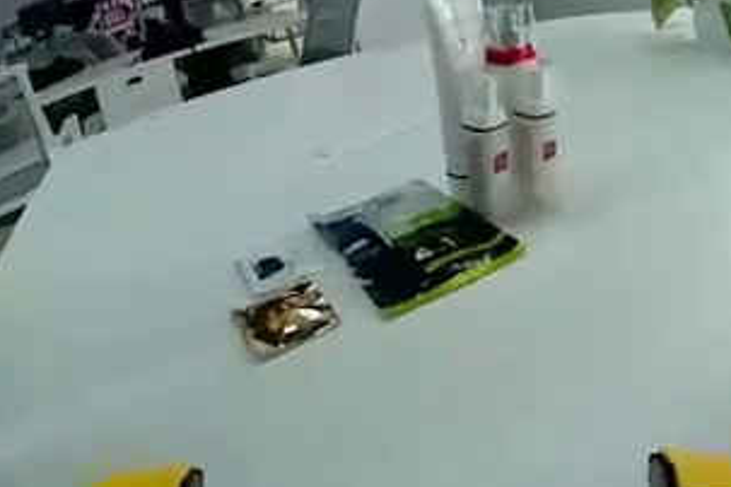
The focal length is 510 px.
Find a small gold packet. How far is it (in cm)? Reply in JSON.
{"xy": [293, 314], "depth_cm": 33.0}
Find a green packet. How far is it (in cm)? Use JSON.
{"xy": [411, 242], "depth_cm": 38.5}
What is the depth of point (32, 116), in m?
1.34
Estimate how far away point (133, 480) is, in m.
0.09
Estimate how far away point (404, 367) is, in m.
0.28
